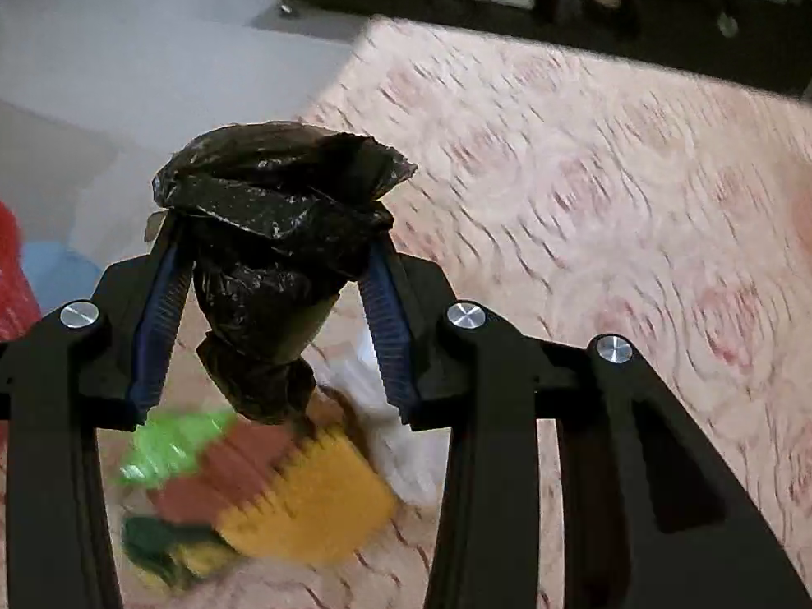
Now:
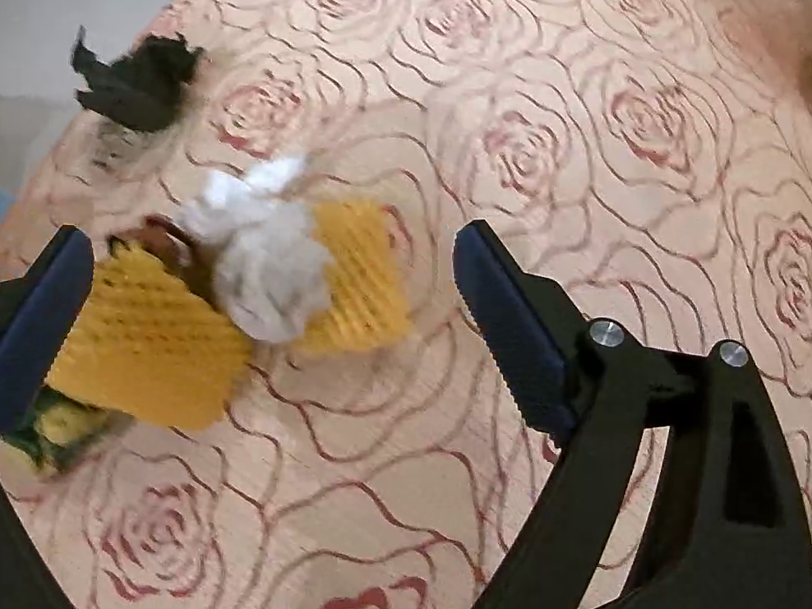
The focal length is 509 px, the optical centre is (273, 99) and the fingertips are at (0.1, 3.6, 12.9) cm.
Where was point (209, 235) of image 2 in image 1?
[365, 403]
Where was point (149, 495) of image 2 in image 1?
out of view
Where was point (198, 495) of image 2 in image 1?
out of view
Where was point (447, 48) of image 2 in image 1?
[571, 226]
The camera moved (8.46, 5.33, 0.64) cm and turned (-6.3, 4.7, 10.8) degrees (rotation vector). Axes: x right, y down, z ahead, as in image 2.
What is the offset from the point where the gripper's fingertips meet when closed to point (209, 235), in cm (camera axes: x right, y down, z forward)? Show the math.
Match in image 1: (365, 403)
Lens distortion: too large to triangulate
Depth by eye ≈ 22.1 cm
Right of the camera ≈ -2.9 cm
Down from the camera ≈ 6.1 cm
From the fingertips = (right, down, depth) - fingertips = (-2.9, 6.1, 22.1) - (0.1, 3.6, 12.9) = (-3.0, 2.5, 9.2) cm
Is that point where the fingertips would close? no
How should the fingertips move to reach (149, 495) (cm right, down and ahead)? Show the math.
Match in image 1: out of view, so can't triangulate
Depth by eye ≈ 16.5 cm
Right of the camera ≈ -5.4 cm
Down from the camera ≈ 17.2 cm
From the fingertips = (right, down, depth) - fingertips = (-5.4, 17.2, 16.5) - (0.1, 3.6, 12.9) = (-5.5, 13.6, 3.6) cm
Is that point where the fingertips would close? no
